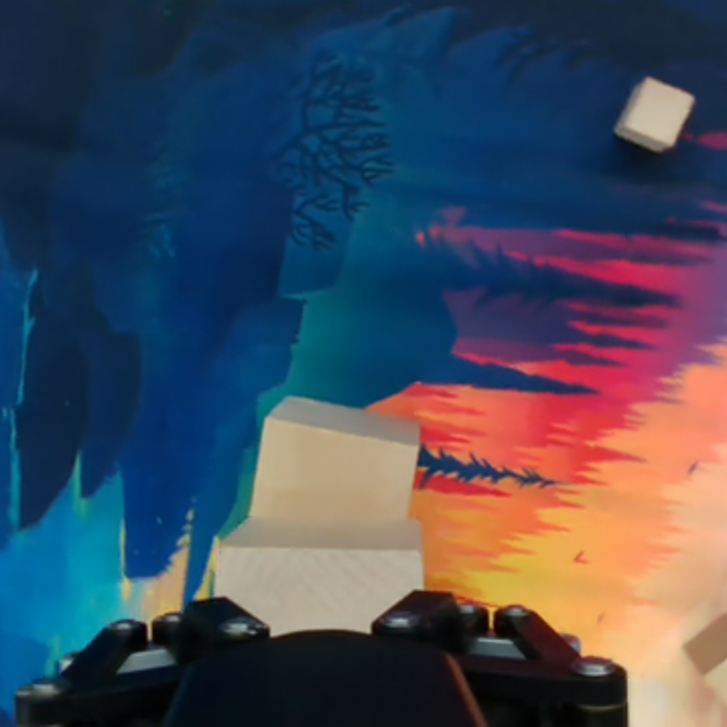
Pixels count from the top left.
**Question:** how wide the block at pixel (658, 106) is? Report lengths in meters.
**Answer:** ~0.023 meters.

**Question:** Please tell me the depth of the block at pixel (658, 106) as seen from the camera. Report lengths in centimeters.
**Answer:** ~35.5 centimeters.

